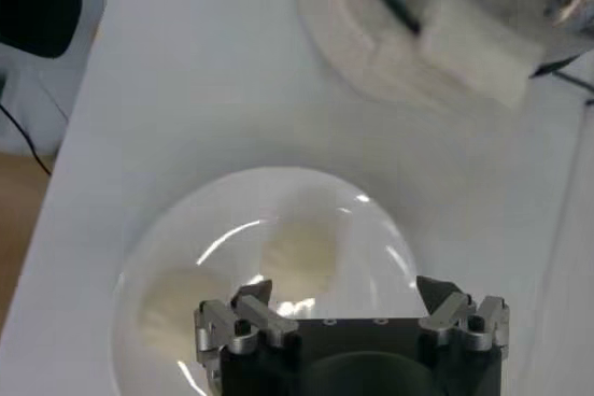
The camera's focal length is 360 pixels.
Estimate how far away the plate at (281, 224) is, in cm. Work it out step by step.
Real span ≈ 28.5 cm
Edge pixels: (113, 323), (392, 221)
Span in pixels = √((392 - 113)² + (323 - 221)²) = 297 px
Distance = focal length × real span / span in pixels = 360 × 28.5 / 297 = 34.5 cm
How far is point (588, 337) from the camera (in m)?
0.43
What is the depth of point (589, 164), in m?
0.48
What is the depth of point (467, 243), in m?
0.44
